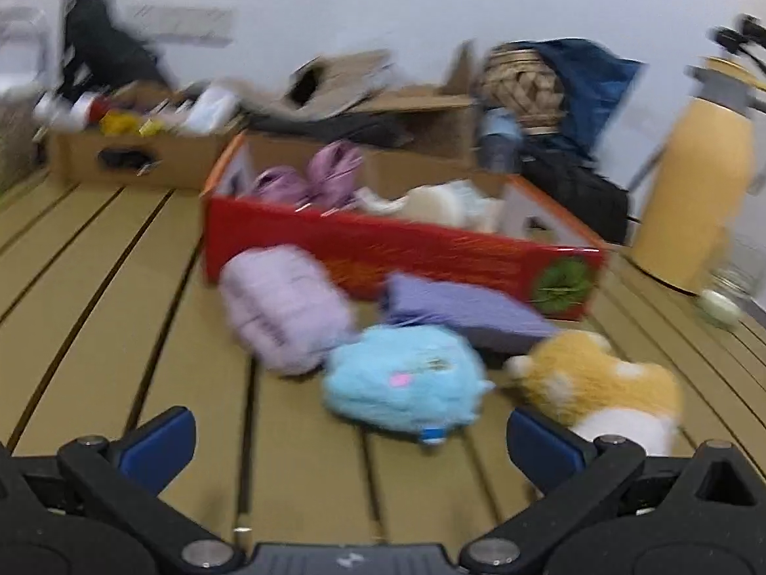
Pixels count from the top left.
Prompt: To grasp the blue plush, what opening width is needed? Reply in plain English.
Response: It measures about 8.3cm.

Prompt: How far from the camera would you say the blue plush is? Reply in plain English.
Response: 23.6cm from the camera.

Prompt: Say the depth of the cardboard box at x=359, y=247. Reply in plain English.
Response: Maybe 33.9cm.

